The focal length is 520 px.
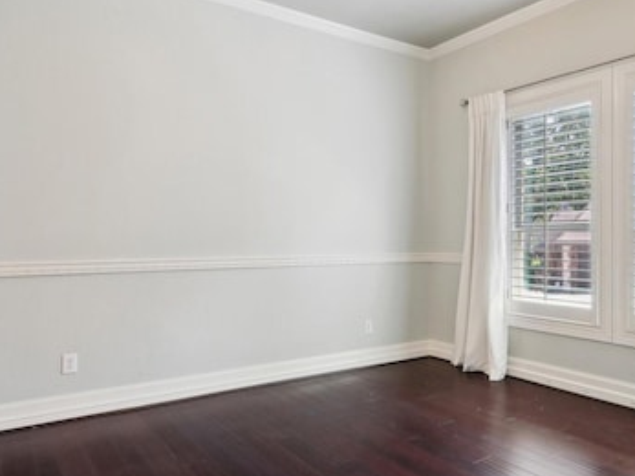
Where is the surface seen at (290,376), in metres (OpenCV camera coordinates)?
(-0.19, 1.11, 4.21)

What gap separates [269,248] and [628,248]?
2.64 metres

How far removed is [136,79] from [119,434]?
2.25 metres

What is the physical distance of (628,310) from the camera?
10.5 feet

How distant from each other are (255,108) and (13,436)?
8.59ft

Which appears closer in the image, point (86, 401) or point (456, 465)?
point (456, 465)

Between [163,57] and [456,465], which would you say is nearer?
[456,465]

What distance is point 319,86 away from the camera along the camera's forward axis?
444 cm

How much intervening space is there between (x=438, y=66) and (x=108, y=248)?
129 inches

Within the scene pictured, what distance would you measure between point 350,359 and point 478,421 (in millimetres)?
1592

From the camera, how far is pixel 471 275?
170 inches

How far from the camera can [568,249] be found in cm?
365

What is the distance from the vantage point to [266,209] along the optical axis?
420 cm

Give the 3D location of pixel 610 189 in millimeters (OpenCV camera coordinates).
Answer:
(2021, -334, 3323)

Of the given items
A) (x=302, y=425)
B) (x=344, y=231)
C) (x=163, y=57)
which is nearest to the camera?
(x=302, y=425)

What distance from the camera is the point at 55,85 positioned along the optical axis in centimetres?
349

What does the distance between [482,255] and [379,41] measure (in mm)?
2141

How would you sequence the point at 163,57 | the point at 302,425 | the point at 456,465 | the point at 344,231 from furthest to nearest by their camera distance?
the point at 344,231 > the point at 163,57 > the point at 302,425 > the point at 456,465

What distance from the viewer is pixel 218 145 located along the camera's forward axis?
13.1 ft

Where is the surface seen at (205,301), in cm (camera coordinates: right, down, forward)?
(-78, 46, 395)

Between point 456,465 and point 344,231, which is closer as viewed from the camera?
point 456,465

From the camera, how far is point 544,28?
3.81 metres

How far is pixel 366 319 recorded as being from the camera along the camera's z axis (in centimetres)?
465
